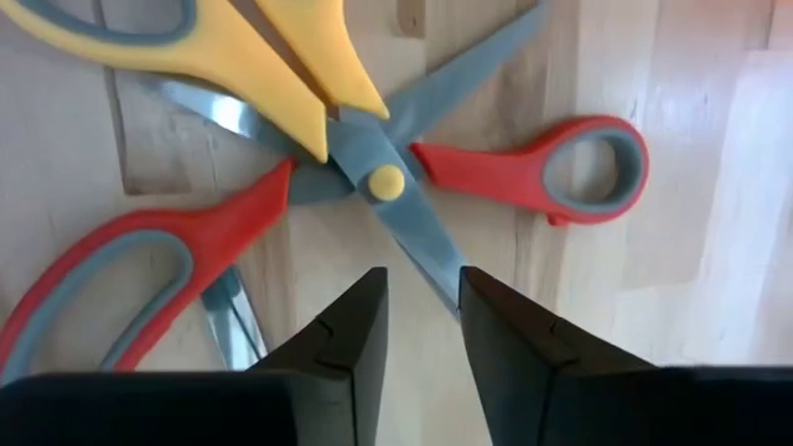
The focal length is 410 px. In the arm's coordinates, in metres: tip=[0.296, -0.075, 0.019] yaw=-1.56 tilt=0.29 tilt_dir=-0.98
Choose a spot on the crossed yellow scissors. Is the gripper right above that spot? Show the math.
Crossed yellow scissors: at (267, 56)
Going straight down, the gripper lands at: (411, 268)
Gap right in the picture ~ -0.040 m
Gap up in the picture ~ 0.060 m
Picture right, in the arm's axes = (cos(yaw), sin(yaw)) = (cos(-1.56), sin(-1.56)) = (0.011, -1.000)
Picture up, in the arm's axes = (-sin(yaw), cos(yaw)) = (1.000, 0.011)
Move = gap right * picture right + gap up * picture up = -0.040 * (0.011, -1.000) + 0.060 * (1.000, 0.011) = (0.060, 0.041) m
Target = tip + move = (0.296, -0.075) + (0.060, 0.041) = (0.356, -0.034) m
Length of the move = sqrt(0.060**2 + 0.041**2) = 0.073 m
Lined up (within 0.02 m)? 0.073 >= 0.02, so no
